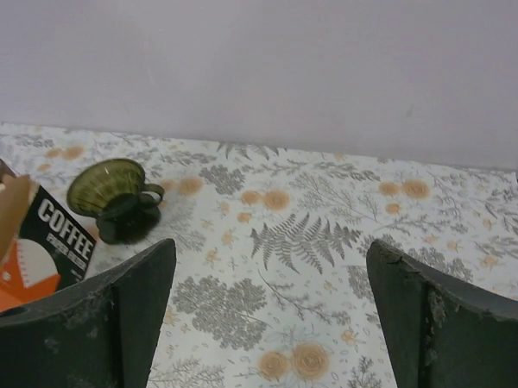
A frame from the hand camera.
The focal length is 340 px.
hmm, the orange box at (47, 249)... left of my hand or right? left
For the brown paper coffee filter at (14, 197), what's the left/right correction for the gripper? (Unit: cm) 27.6 centimeters to the left
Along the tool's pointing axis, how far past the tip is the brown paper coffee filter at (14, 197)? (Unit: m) 0.158 meters
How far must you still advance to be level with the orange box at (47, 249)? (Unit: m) 0.136 meters
